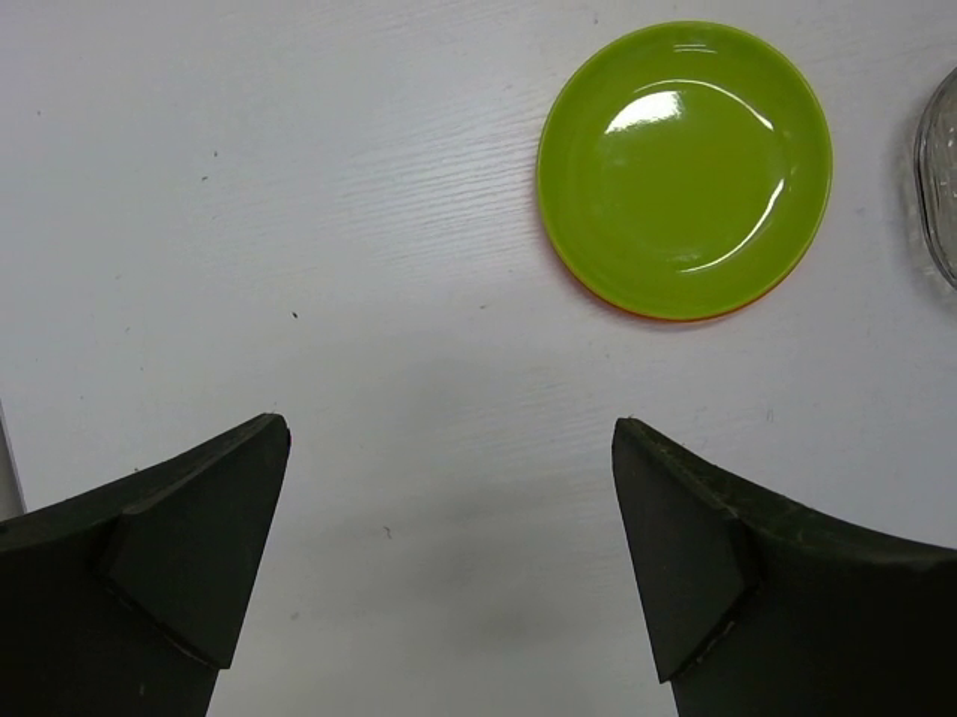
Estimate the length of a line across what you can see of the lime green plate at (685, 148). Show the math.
Actual span ≈ 15.2 cm
Opposite edges: (539, 171), (830, 171)
Span in pixels = 830 - 539 = 291 px
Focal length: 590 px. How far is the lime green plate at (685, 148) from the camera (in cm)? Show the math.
Depth = focal length * actual span / span in pixels = 590 * 15.2 / 291 = 30.8 cm
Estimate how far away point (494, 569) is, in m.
0.34
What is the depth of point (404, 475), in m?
0.34
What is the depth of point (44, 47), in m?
0.34
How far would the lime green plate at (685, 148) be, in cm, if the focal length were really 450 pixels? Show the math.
Depth = focal length * actual span / span in pixels = 450 * 15.2 / 291 = 23.5 cm
